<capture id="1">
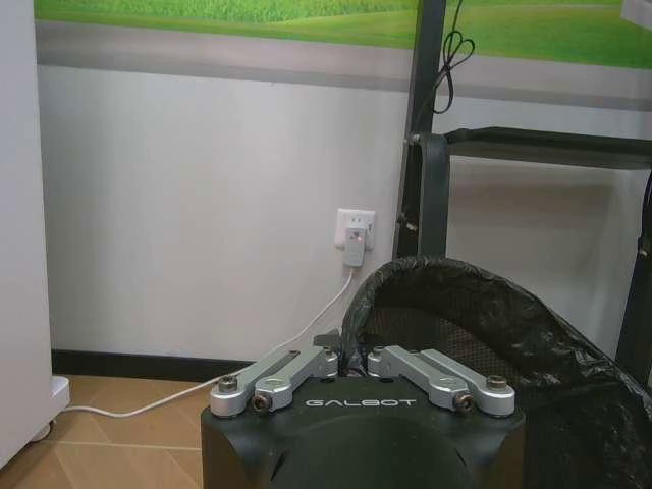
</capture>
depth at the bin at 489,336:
28.6 cm
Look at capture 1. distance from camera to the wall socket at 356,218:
88.7 cm
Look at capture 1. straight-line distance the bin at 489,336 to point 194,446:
64.7 cm
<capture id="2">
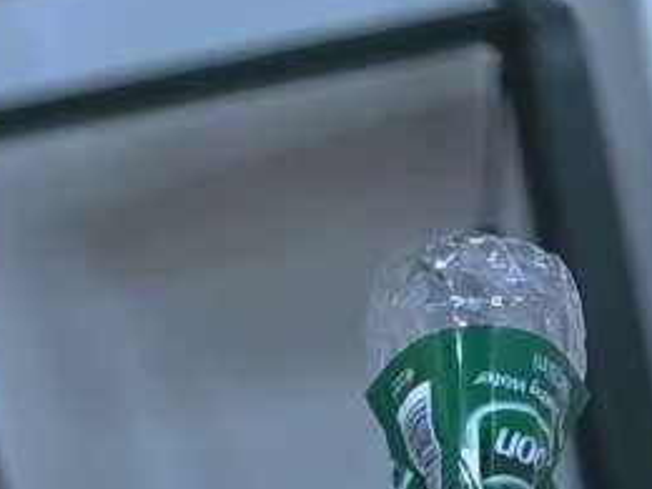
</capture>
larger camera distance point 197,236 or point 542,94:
point 197,236
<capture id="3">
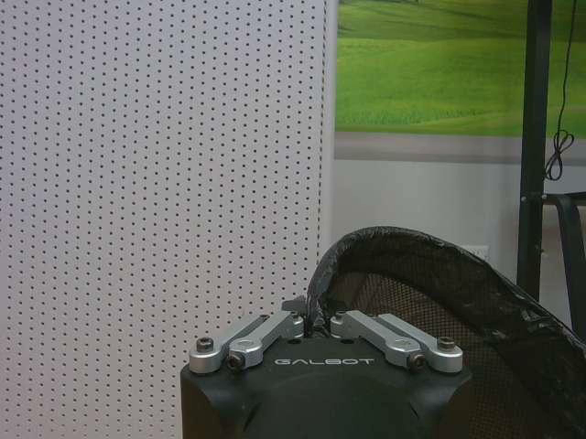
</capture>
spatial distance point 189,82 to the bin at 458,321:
50.3 cm
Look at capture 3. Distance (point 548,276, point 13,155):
139.0 cm
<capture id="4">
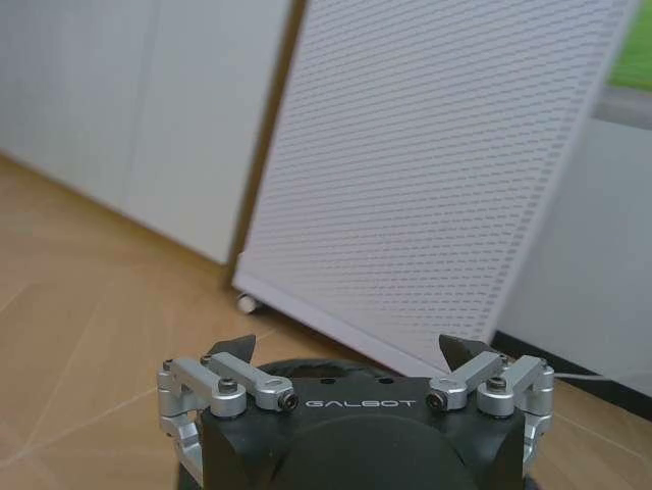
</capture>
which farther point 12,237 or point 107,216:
point 107,216
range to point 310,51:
80.2 cm
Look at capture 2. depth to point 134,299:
93.3 cm
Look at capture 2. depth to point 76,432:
95.7 cm
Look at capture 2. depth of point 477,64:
87.8 cm
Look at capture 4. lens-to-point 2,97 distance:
133.1 cm
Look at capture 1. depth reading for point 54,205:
87.5 cm
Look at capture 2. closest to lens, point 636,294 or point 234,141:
point 636,294
